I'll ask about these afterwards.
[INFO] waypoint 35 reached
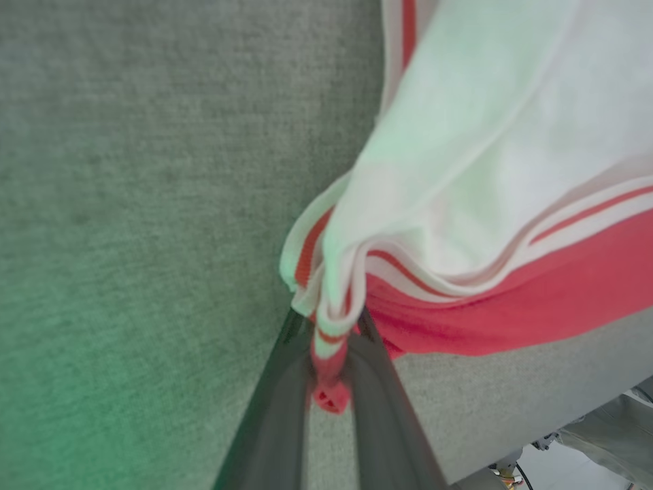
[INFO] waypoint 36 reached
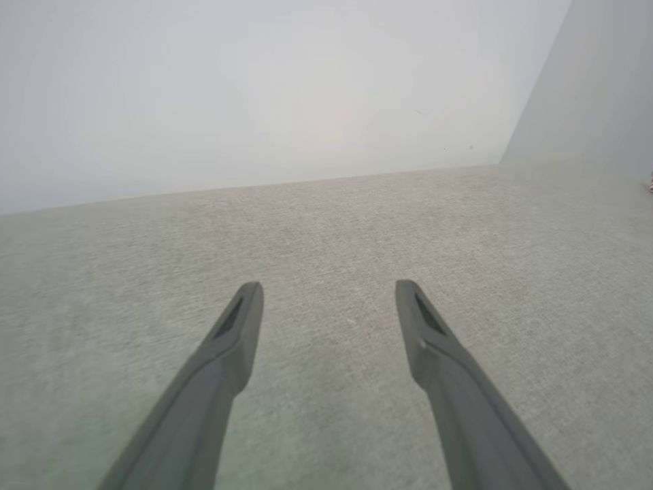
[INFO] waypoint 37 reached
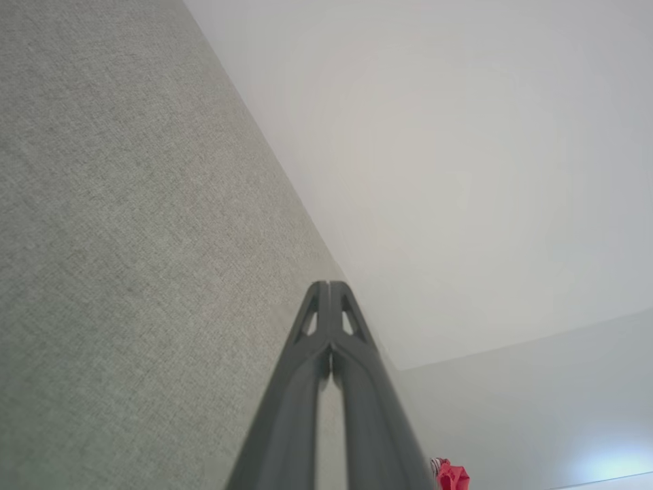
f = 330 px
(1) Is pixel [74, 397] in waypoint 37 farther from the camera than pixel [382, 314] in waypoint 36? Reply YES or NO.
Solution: NO.
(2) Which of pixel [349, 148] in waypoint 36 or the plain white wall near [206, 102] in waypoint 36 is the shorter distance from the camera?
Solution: The plain white wall near [206, 102] in waypoint 36.
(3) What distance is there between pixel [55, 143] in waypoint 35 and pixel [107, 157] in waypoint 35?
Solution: Roughly 0.9 cm.
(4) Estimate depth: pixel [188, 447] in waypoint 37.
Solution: Roughly 18.0 cm.
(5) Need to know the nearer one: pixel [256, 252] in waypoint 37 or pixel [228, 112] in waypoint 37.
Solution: Pixel [256, 252] in waypoint 37.
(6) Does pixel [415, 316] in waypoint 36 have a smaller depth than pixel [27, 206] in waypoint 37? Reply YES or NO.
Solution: YES.
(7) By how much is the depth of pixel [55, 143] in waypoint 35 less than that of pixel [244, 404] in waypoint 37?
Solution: 16.1 cm.
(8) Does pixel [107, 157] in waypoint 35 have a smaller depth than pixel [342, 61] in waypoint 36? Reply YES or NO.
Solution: YES.
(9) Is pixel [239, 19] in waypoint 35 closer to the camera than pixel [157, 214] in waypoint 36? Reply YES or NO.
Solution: YES.
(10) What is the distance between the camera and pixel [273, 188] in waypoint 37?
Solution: Roughly 36.4 cm.
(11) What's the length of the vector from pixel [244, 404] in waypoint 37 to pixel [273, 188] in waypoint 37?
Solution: Roughly 22.0 cm.
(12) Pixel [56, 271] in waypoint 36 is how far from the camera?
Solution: Roughly 19.7 cm.
